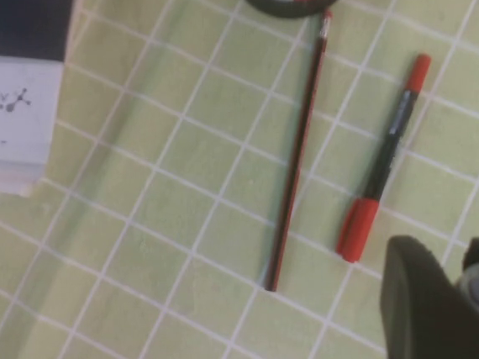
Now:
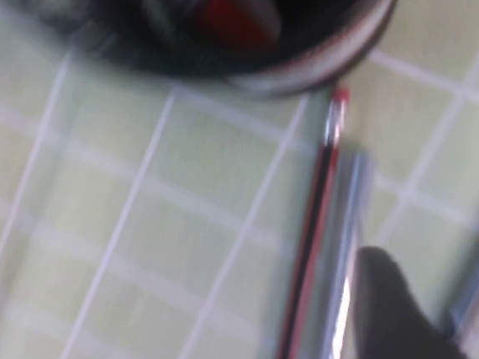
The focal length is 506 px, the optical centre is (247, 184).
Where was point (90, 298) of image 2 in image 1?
[171, 140]
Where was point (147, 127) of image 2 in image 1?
[216, 36]
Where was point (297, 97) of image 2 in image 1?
[303, 19]
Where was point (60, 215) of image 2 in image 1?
[156, 89]
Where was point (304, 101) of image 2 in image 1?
[306, 20]
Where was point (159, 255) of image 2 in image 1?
[218, 110]
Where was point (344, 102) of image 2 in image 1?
[329, 18]
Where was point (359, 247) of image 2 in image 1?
[337, 99]
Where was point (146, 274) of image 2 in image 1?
[209, 123]
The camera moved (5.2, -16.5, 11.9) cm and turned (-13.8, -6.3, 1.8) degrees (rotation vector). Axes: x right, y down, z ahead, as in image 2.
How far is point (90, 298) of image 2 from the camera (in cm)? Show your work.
Match in image 1: (171, 140)
Lens distortion: small
Corrected for the turn = (171, 140) rotated by (13.8, 6.3, -1.8) degrees = (222, 15)
Disparity in y = 15 - 298 = -283 px
Pixels from centre = 15 - 184 = -169 px
Depth = (focal length · move down - pixels from centre · move ahead) / disparity = (506 · (-16.5) - (-169) · 11.9) / (-283) = (-8349 - (-2011.1)) / (-283) = -6337.9 / (-283) = 22.4 cm
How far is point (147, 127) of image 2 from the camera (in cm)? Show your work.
Match in image 1: (216, 36)
Lens distortion: small
Corrected for the turn = (216, 36) rotated by (13.8, 6.3, -1.8) degrees = (264, -109)
Disparity in y = -109 - 127 = -236 px
Pixels from centre = -109 - 184 = -293 px
Depth = (focal length · move down - pixels from centre · move ahead) / disparity = (506 · (-16.5) - (-293) · 11.9) / (-236) = (-8349 - (-3486.7)) / (-236) = -4862.3 / (-236) = 20.6 cm
